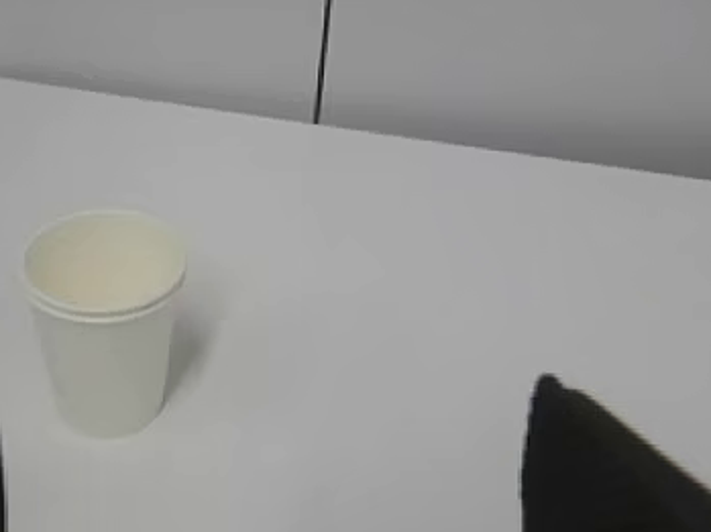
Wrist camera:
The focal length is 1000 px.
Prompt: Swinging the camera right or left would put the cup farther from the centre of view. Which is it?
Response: right

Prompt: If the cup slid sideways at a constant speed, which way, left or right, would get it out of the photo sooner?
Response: left

